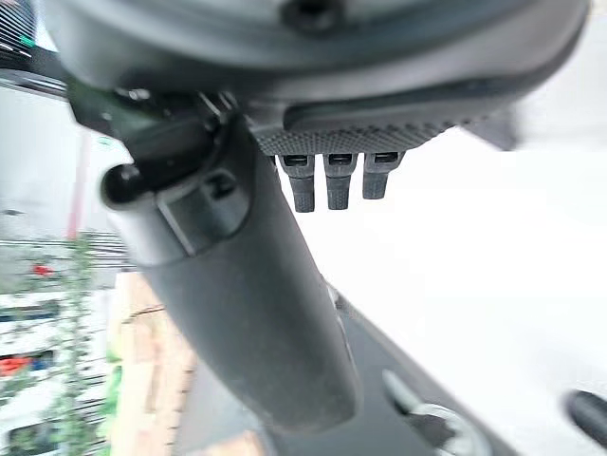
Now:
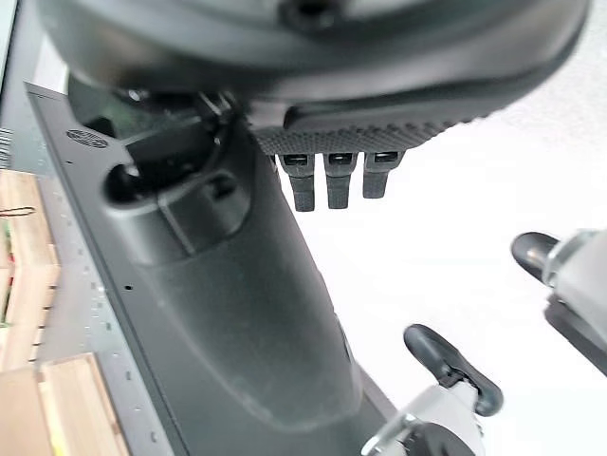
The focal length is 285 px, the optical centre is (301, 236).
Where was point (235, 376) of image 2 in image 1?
on the gripper
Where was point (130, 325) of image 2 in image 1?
hidden
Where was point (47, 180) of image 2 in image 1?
hidden
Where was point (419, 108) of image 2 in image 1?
on the gripper
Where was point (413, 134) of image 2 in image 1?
on the gripper
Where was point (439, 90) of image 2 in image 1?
on the gripper
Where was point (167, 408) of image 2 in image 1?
out of view
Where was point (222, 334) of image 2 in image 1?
on the gripper
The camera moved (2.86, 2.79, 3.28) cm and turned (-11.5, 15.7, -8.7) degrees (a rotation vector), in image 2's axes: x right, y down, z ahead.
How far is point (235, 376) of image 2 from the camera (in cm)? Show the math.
Match in image 1: it moves with the camera, so can't triangulate
Estimated depth ≈ 6.9 cm
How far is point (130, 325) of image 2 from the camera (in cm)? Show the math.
Match in image 1: hidden, so can't triangulate
Estimated depth ≈ 45.3 cm
